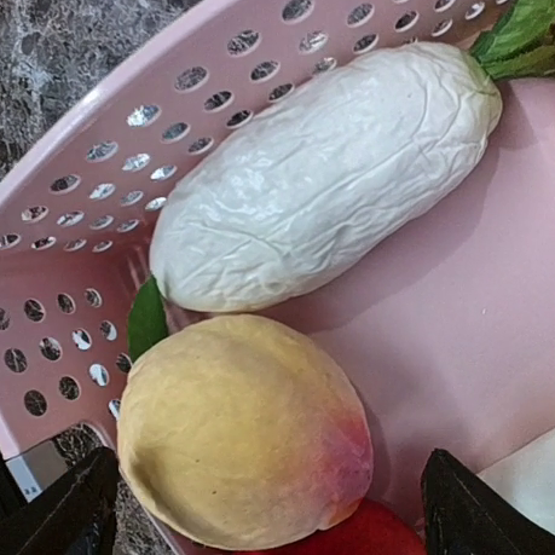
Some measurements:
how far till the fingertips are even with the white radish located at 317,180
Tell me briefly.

39mm along the approach axis.

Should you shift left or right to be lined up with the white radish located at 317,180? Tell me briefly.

Right, that's it.

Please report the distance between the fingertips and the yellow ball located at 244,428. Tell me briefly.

Estimated at 15mm.

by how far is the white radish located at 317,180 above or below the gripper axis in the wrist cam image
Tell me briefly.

63mm up in the tool frame.

